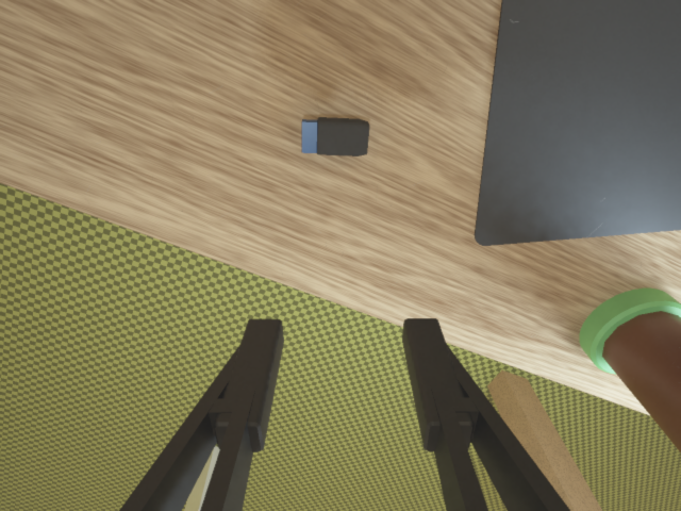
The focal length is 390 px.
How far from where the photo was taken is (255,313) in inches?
54.42

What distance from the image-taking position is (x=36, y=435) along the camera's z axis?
1.670m

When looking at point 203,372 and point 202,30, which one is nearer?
point 202,30

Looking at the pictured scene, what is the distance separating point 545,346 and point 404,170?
0.780 feet

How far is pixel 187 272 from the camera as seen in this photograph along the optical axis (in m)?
1.284

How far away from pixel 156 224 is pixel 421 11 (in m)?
0.237

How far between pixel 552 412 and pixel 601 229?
1.734 m

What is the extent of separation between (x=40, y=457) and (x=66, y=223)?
1.248m

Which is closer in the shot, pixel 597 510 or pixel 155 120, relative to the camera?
pixel 155 120

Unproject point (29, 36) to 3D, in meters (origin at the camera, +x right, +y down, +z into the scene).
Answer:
(-0.188, -0.132, 0.238)

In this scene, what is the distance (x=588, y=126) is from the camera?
0.909 ft

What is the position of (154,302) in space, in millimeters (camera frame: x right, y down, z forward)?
(-632, 161, 1341)

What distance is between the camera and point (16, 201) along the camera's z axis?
1.138 m

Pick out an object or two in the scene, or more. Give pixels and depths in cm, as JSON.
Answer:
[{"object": "plug", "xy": [335, 136], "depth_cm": 26.0}]

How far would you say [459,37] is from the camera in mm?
247

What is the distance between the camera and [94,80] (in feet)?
0.825

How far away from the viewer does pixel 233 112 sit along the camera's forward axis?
0.265 metres

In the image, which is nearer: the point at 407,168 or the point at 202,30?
the point at 202,30
